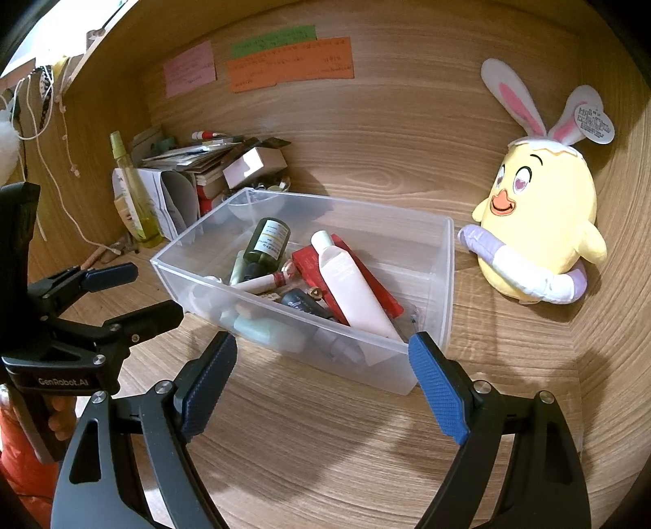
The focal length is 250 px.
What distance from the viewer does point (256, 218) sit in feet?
1.08

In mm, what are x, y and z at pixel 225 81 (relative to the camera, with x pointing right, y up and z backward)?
(-160, 317, -310)

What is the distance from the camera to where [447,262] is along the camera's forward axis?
17.7cm

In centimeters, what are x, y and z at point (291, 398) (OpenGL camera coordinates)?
(-2.3, -10.0, -17.8)

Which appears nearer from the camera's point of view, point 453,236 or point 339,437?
point 339,437

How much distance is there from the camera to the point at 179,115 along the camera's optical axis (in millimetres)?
379

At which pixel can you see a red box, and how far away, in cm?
[309,263], 25.4 cm

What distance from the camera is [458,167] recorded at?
0.28 m

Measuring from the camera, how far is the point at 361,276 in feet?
0.71

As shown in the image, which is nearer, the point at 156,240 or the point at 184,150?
the point at 184,150

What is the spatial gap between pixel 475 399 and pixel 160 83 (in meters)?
0.65

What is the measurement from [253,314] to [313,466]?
0.12 m

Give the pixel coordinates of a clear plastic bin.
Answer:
(444,261)

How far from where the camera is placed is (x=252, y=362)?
206mm

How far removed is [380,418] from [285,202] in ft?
0.81

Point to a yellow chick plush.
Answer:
[541, 220]

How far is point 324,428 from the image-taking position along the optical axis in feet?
0.52

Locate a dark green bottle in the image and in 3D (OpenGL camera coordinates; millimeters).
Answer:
[267, 240], at (-57, 31, -261)

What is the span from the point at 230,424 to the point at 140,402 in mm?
126

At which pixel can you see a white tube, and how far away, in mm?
(350, 281), 215 mm

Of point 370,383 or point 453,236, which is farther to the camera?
point 453,236

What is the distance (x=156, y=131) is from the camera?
390 mm
